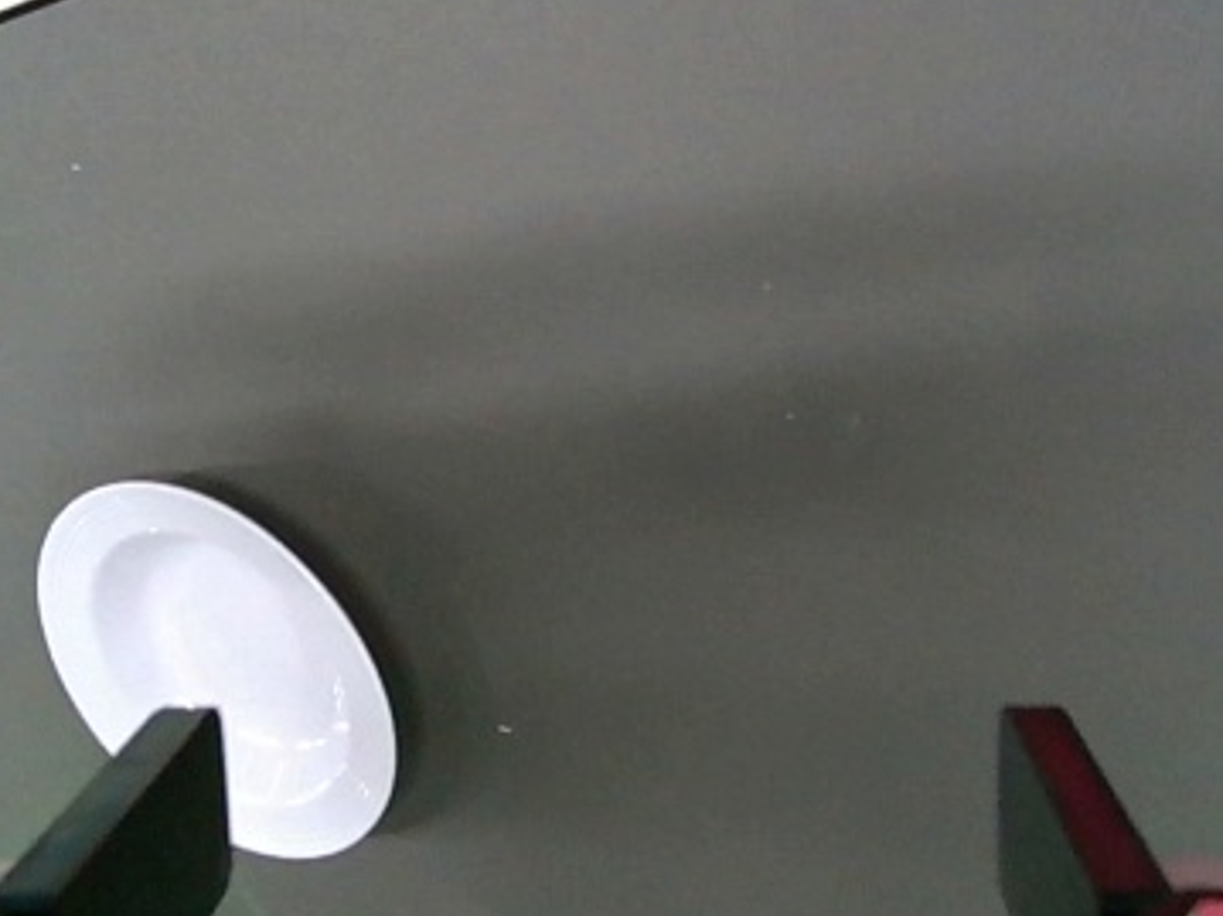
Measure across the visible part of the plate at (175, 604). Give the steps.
True size ≈ 21.6 cm
Opposite edges: (48, 534), (390, 794)
Apparent size = √((390 − 48)² + (794 − 534)²) = 430 px
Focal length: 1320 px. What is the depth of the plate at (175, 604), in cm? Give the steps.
Distance from the camera = focal length × true size / apparent size = 1320 × 21.6 / 430 = 66.3 cm
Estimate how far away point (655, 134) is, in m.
0.486
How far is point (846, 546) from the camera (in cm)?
51.8
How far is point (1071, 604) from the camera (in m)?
0.488
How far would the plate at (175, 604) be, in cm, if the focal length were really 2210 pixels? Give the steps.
Distance from the camera = focal length × true size / apparent size = 2210 × 21.6 / 430 = 111.0 cm
